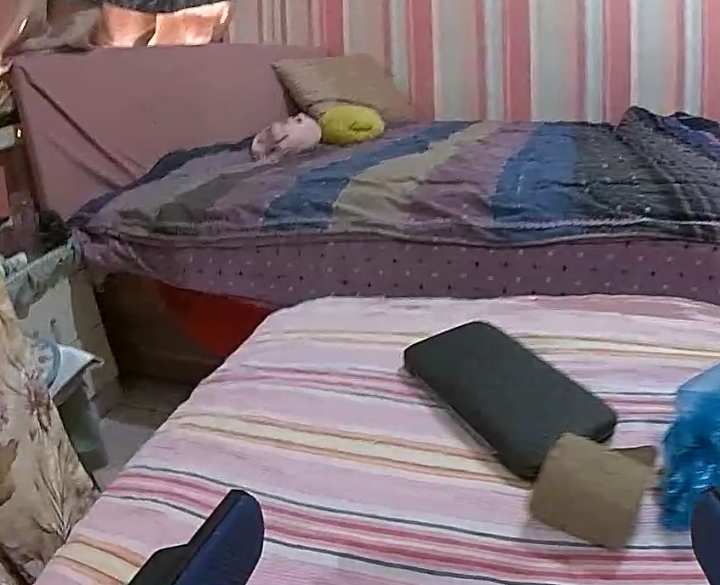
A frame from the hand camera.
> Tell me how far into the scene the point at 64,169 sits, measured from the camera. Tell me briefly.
Depth: 4.5 ft.
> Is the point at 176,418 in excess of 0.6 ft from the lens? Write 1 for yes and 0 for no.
1
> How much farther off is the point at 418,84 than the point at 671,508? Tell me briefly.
Just about 8.4 ft.
